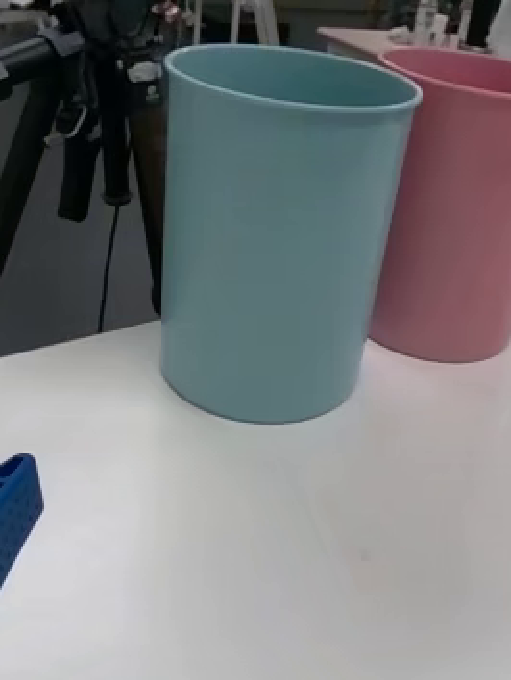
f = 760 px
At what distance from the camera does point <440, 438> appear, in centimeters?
Somewhere near 49.3 centimeters.
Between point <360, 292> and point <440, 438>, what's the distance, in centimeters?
~11.5 centimeters
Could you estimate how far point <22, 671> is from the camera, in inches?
Roughly 13.2 inches.
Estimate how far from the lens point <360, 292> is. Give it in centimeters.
That's 45.6 centimeters.
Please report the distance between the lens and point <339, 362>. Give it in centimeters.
That's 48.1 centimeters.
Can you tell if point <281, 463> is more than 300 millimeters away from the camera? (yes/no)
yes
